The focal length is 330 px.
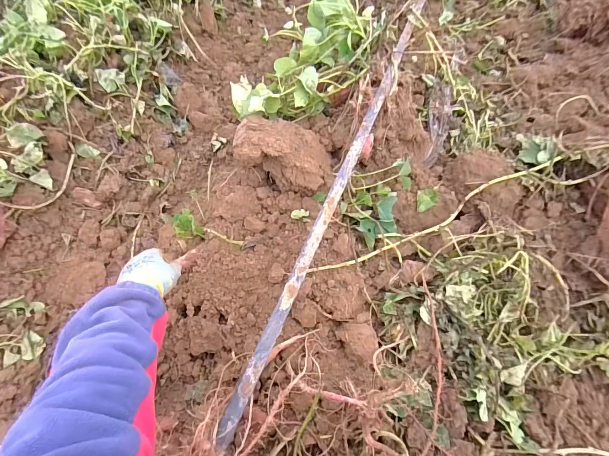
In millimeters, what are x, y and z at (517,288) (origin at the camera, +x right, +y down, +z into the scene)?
(406, 117, 650)

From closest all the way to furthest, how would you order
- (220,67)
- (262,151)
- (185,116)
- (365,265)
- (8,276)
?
(262,151)
(365,265)
(8,276)
(185,116)
(220,67)

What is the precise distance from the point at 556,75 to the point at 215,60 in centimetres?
122.2

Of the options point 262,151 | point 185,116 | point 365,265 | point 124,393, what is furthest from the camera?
point 185,116

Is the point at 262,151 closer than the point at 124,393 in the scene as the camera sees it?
No

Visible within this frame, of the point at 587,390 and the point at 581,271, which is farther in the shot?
the point at 581,271

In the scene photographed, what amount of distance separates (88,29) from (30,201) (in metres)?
0.520

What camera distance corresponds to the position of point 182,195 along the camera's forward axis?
105.4 cm

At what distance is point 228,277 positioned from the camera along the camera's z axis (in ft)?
2.105

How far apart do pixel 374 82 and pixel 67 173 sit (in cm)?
84.7

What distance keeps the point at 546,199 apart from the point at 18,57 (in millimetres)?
1384

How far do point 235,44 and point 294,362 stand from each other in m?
1.365

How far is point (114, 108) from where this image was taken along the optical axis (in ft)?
3.272

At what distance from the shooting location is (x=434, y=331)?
0.612 m

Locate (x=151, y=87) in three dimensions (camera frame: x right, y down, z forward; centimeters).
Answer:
(-50.2, -45.9, 108.1)

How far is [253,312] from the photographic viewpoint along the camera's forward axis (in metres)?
0.618

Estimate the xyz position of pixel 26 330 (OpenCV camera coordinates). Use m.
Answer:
(-0.670, 0.247, 0.773)

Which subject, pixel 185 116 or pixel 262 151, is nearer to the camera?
pixel 262 151

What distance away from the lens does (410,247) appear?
725 mm

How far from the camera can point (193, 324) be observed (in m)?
0.611

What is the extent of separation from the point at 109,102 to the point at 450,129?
3.250 ft

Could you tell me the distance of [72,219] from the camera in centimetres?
91.1

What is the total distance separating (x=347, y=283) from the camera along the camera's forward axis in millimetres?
639
